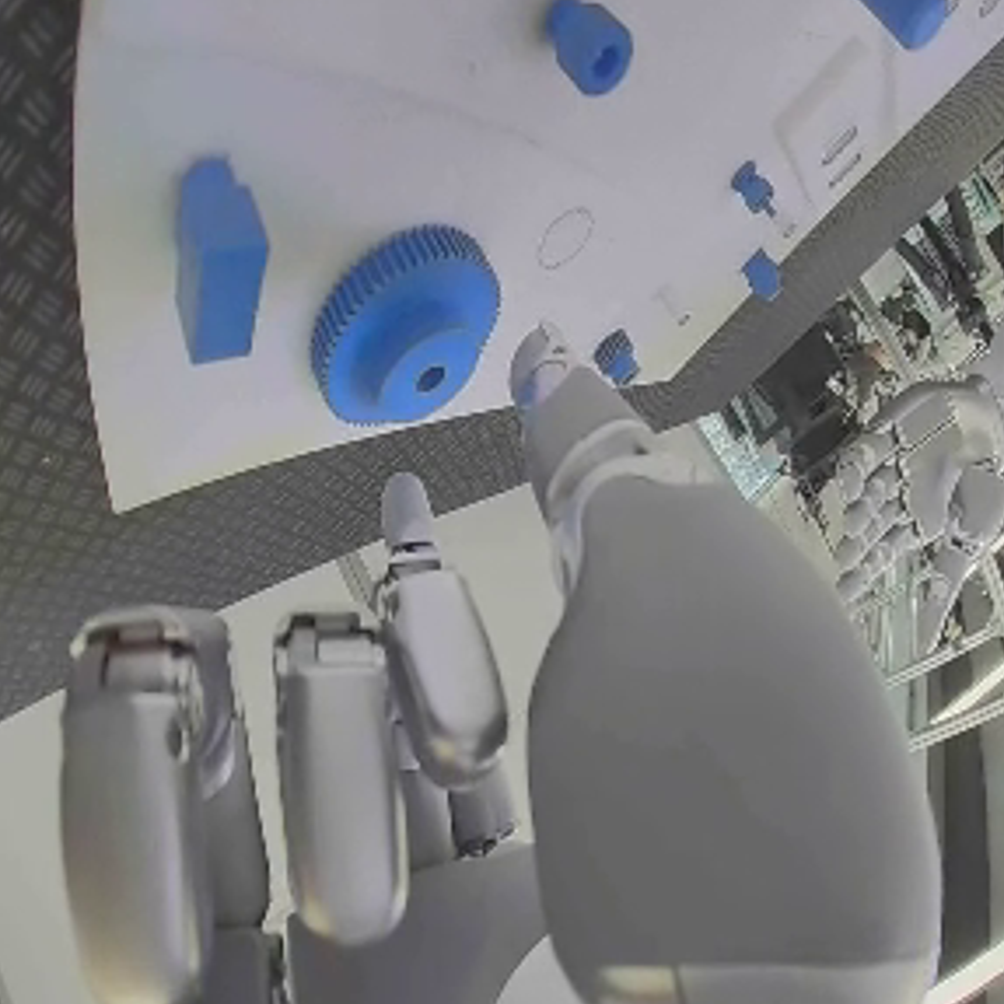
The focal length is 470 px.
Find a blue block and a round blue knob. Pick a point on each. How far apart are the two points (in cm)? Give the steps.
Blue block: at (222, 239), depth ≈ 6.1 cm
Round blue knob: at (407, 327), depth ≈ 12.2 cm
Gap across the image ≈ 2.0 cm
Depth gap = 12.2 − 6.1 = 6.1 cm
Total distance = √(gap across the image² + depth gap²) = √(2.0² + 6.1²) = 6.4 cm
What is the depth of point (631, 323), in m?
0.25
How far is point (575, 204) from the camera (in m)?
0.14
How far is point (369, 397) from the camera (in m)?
0.13
